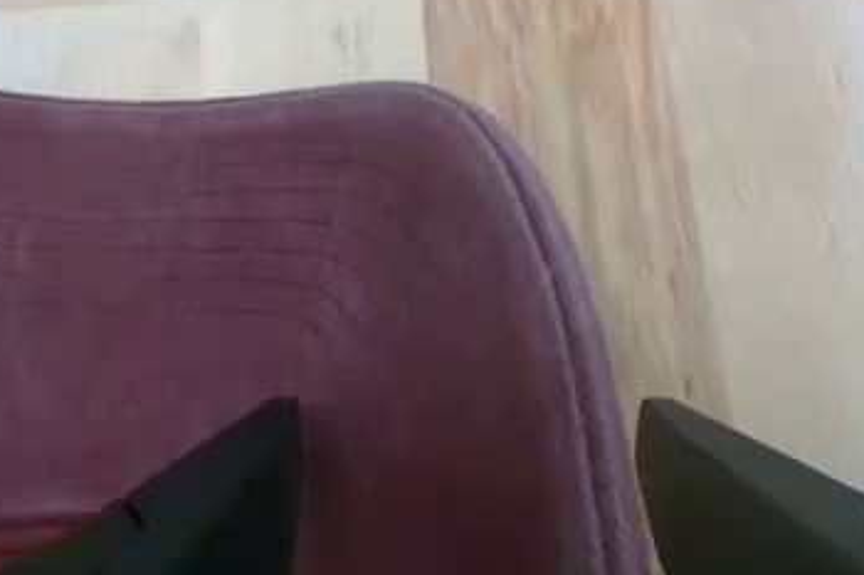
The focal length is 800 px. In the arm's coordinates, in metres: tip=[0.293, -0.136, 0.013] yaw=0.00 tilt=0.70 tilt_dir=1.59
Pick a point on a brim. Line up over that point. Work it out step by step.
Brim: pixel (346, 270)
Where the gripper would land: (476, 438)
Gap right in the image ≈ -0.019 m
Gap up in the image ≈ 0.027 m
Image right, in the arm's axes = (cos(yaw), sin(yaw)) = (cos(0.00), sin(0.00)) = (1.000, 0.000)
Image up, in the arm's axes = (-sin(yaw), cos(yaw)) = (0.000, 1.000)
Move = gap right · image right + gap up · image up = -0.019 · (1.000, 0.000) + 0.027 · (0.000, 1.000) = (-0.019, 0.027) m
Target = tip + move = (0.293, -0.136) + (-0.019, 0.027) = (0.274, -0.109) m
Length of the move = √((-0.019)² + 0.027²) = 0.033 m
Already lined up (within 0.02 m)? 0.033 ≥ 0.02, so no
